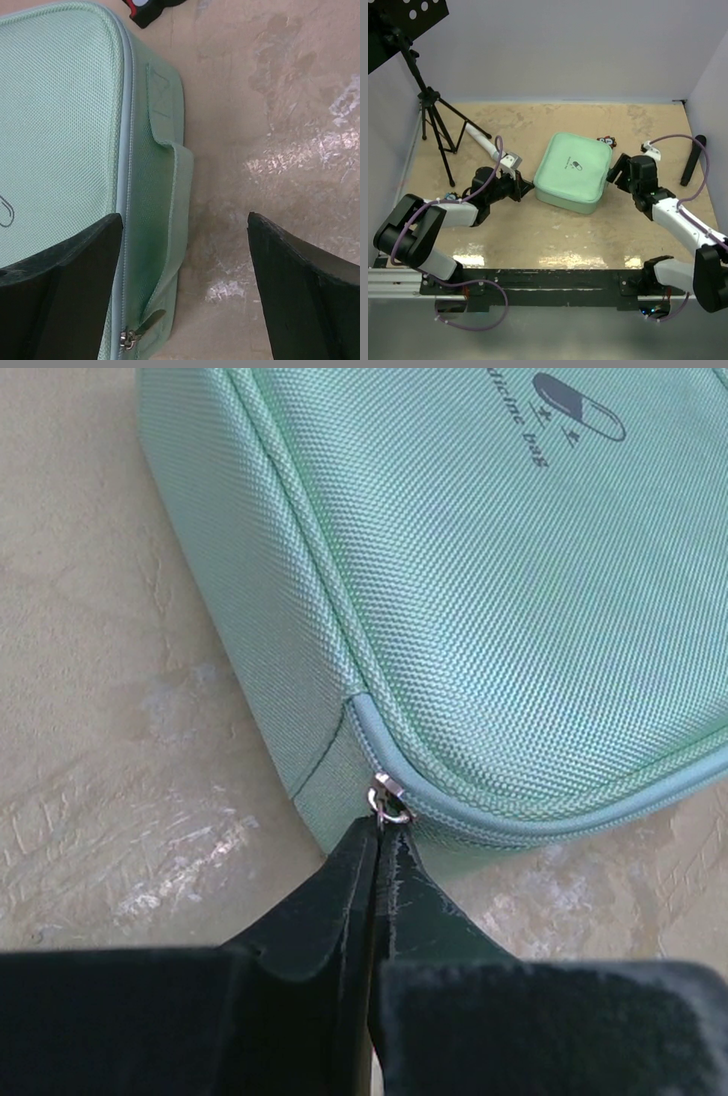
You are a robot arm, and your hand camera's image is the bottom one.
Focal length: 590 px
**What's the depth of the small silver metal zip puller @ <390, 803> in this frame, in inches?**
It's about 5.5 in away.

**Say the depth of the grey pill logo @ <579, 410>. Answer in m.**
That's 0.199 m.

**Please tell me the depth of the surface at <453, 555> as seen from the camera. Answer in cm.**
15.3 cm or so.

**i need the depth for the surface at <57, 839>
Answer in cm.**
I'd estimate 18.8 cm.

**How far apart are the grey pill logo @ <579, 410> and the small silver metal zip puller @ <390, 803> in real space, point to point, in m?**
0.158 m

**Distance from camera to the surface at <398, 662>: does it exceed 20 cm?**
No

